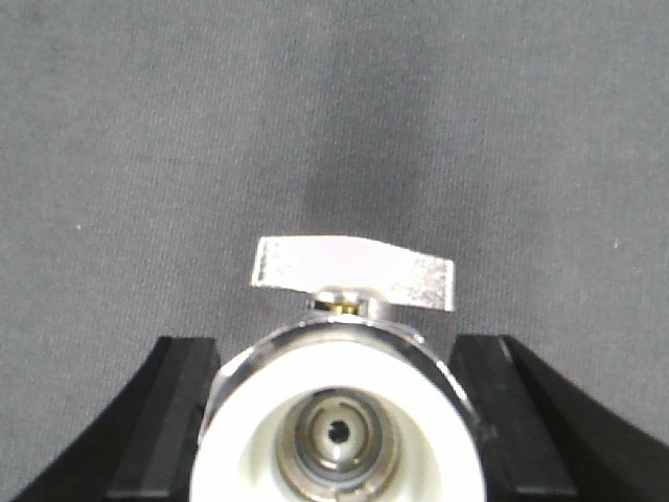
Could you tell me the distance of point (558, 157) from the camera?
0.874ft

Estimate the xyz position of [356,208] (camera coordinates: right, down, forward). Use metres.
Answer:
(0.012, -0.013, 0.263)

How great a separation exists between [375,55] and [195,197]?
0.393 ft

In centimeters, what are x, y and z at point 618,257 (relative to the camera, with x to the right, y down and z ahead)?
(14.1, 1.2, 25.9)

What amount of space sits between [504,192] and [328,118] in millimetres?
98

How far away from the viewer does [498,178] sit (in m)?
0.27

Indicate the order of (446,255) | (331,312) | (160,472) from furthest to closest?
(446,255), (331,312), (160,472)

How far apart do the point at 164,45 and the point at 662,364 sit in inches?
11.69

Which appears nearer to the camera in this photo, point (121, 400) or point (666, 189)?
point (121, 400)

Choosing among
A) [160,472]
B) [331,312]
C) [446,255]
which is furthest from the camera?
[446,255]

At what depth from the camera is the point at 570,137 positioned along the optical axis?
0.879ft

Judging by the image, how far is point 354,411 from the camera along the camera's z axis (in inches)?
4.62

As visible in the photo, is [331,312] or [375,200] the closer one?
[331,312]

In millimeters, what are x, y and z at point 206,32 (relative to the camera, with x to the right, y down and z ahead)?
(-68, -107, 276)

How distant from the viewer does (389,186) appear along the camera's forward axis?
0.27m

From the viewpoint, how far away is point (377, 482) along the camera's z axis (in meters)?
0.11

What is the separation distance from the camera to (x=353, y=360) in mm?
93

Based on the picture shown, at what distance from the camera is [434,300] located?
0.428 feet

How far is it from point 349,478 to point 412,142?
0.614 ft

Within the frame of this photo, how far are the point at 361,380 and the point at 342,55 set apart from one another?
218 millimetres

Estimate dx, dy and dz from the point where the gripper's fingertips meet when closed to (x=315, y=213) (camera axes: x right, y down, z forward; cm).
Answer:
(-1.0, -4.0, 14.3)

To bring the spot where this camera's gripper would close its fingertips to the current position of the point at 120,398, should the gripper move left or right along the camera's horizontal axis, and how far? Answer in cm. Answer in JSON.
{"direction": "left", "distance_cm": 3.6}

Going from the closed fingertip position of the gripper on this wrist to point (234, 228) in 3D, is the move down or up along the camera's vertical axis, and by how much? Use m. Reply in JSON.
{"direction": "up", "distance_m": 0.033}

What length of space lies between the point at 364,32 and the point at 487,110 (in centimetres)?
7.7

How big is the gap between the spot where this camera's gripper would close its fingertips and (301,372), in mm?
30

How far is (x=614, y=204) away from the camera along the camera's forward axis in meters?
0.26

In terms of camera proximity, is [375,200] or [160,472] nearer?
[160,472]
